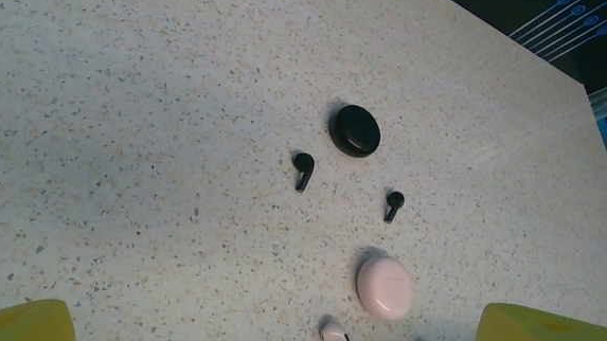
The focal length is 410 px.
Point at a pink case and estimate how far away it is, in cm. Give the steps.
Location: (385, 285)
Edge pixels: (384, 254), (384, 319)
Apparent size = 319 - 254 = 65 px
Physical size ≈ 4.8 cm
Distance = focal length × physical size / apparent size = 410 × 4.8 / 65 = 30.3 cm
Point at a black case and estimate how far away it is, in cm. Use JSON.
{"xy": [355, 129], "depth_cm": 36.1}
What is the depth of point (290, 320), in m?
0.284
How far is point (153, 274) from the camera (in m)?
0.249
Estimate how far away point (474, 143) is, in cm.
48.8
